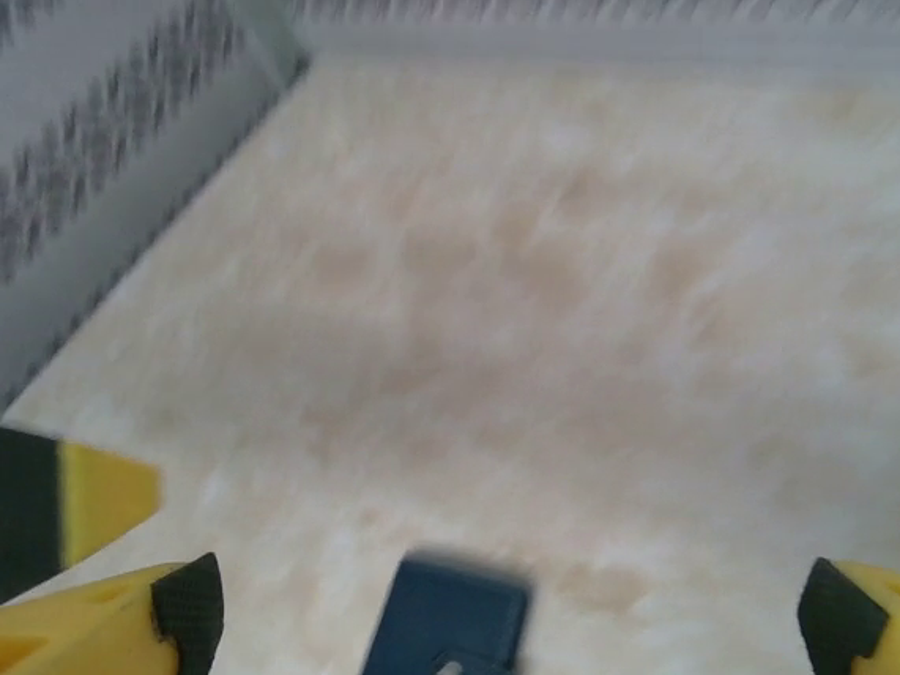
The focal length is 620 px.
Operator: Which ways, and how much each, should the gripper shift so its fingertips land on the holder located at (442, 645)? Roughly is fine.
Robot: Left 1 inch, down 7 inches and forward 6 inches
